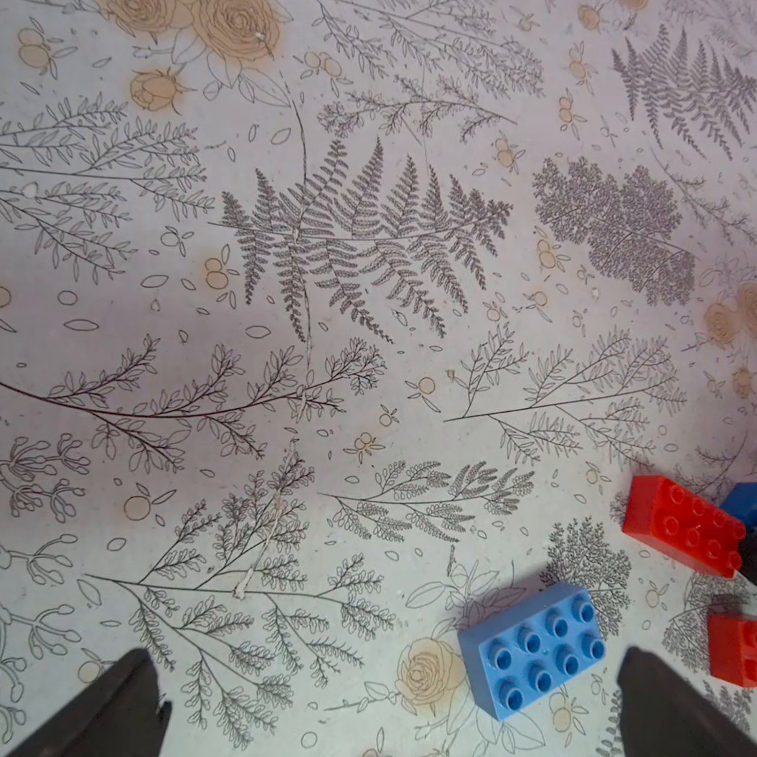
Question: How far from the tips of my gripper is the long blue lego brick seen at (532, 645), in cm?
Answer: 14.2

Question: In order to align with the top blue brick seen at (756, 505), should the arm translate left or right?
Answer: right

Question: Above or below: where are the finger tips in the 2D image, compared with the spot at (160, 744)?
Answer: above

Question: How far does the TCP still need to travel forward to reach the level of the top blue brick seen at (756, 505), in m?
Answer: 0.165

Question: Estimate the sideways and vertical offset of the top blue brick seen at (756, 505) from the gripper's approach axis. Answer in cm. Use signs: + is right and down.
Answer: [21.5, 9.6]

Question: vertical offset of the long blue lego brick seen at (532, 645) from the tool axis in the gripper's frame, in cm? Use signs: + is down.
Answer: 10.0

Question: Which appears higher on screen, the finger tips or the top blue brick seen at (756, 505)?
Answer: the top blue brick seen at (756, 505)

